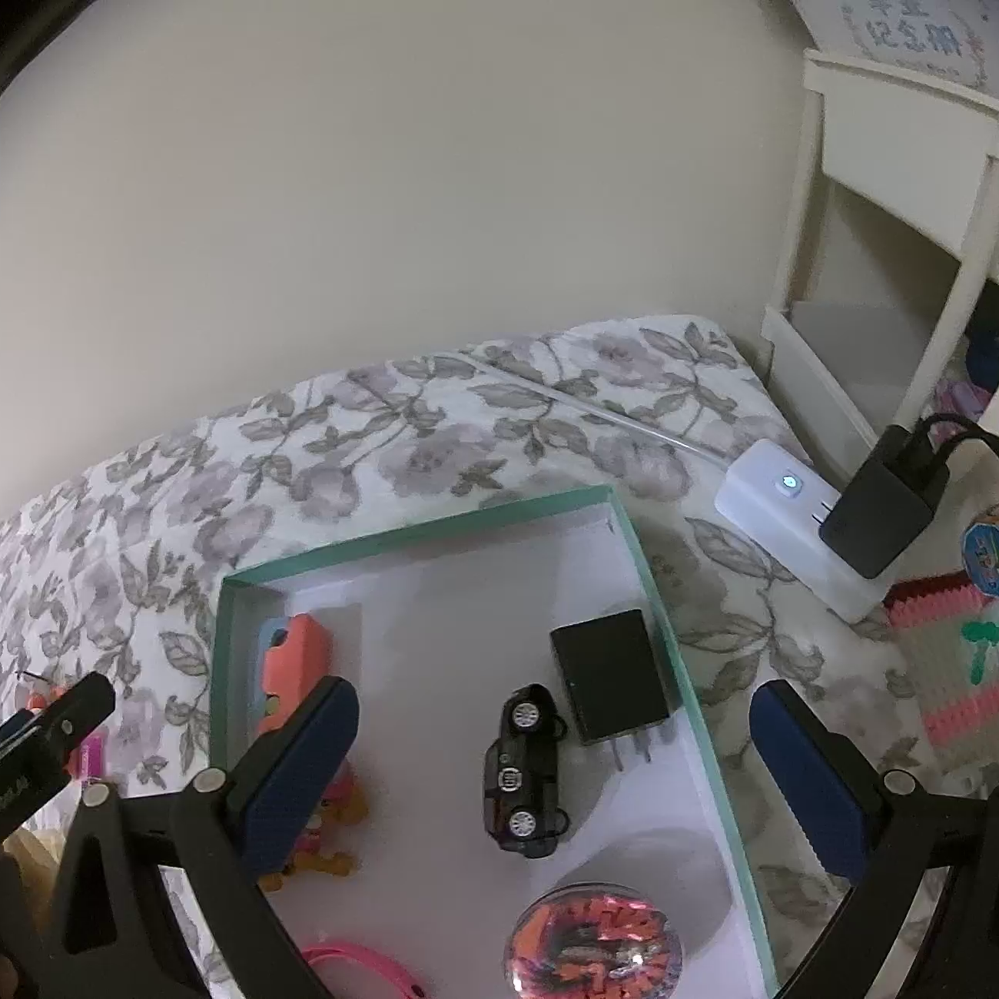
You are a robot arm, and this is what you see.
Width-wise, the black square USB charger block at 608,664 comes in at 4.0 cm.
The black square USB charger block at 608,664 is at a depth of 19.6 cm.
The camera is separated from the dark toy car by 15.8 cm.
